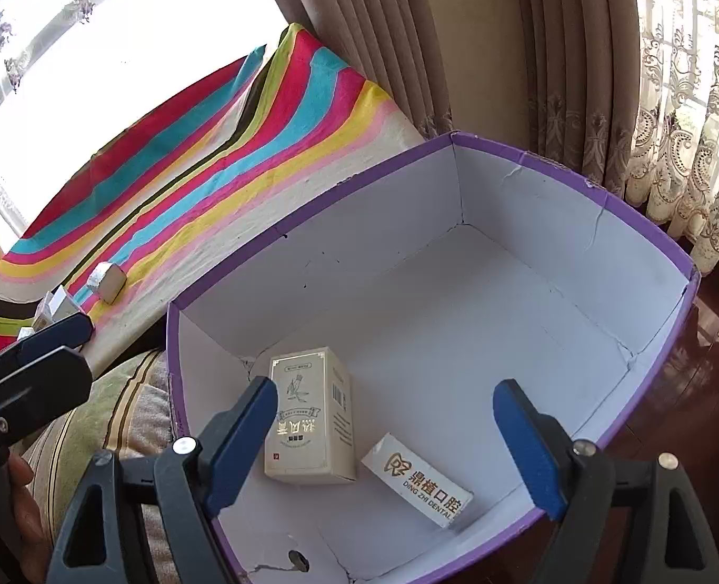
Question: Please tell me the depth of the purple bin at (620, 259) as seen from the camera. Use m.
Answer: 0.173

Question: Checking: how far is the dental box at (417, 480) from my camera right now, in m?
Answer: 0.186

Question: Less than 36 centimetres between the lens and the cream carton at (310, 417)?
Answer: Yes

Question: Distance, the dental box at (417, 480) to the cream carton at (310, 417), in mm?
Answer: 83

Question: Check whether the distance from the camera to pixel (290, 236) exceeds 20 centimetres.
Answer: Yes

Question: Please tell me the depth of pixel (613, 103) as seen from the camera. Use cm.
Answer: 48.1

